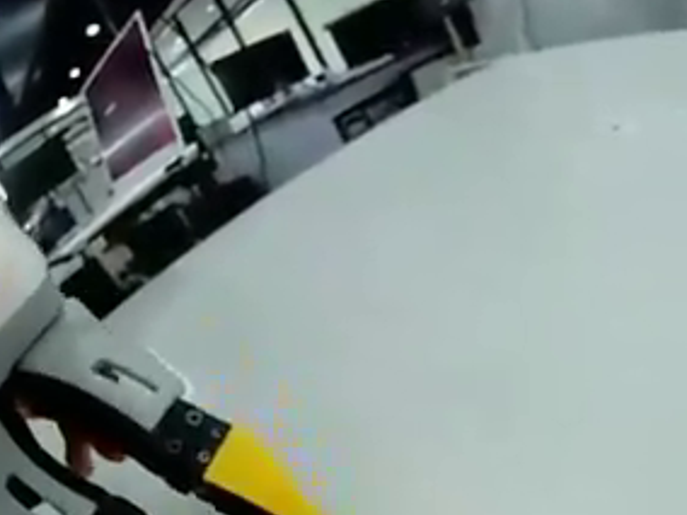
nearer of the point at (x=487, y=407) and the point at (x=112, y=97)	the point at (x=487, y=407)
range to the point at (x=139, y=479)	25.1cm
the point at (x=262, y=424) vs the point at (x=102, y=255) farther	the point at (x=102, y=255)
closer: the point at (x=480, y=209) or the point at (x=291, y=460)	the point at (x=291, y=460)
